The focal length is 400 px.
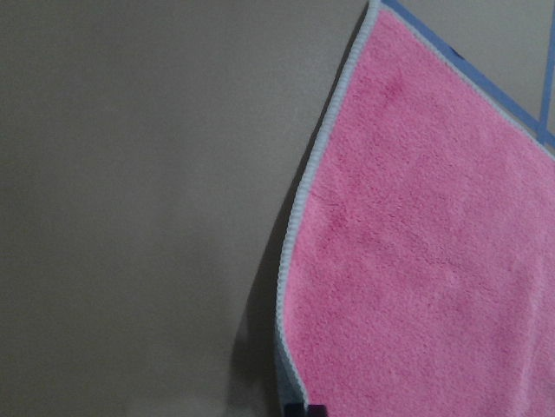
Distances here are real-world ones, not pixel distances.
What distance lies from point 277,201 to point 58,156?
0.093m

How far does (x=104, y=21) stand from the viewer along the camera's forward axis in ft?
0.535

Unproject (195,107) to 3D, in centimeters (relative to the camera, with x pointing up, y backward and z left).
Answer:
(4.5, -17.7, 3.6)

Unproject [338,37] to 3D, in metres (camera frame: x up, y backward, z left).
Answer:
(0.093, -0.218, -0.033)

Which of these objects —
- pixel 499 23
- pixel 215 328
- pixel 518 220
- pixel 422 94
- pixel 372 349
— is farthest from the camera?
pixel 499 23

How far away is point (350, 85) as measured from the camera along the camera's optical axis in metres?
0.216

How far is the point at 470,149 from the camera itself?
0.252 meters

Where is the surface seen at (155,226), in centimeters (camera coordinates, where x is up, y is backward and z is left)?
(-0.7, -16.4, 5.0)

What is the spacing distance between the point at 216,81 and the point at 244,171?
43mm

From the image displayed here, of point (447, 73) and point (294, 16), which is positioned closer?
point (294, 16)

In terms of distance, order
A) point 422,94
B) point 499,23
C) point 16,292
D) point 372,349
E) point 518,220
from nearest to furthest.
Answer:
point 16,292 → point 372,349 → point 422,94 → point 518,220 → point 499,23

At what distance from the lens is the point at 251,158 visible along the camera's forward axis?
18.7 centimetres

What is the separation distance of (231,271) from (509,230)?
19.0 centimetres

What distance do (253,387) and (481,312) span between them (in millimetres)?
148

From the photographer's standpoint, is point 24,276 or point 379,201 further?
point 379,201

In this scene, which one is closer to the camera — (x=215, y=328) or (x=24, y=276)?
(x=24, y=276)

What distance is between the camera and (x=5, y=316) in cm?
13.8

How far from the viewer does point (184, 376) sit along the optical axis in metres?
0.163

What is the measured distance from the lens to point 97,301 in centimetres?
15.1

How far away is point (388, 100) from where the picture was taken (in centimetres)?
22.6

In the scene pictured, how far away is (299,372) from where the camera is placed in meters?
0.180

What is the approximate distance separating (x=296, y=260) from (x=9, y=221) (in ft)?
0.378

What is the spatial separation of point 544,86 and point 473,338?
0.204m
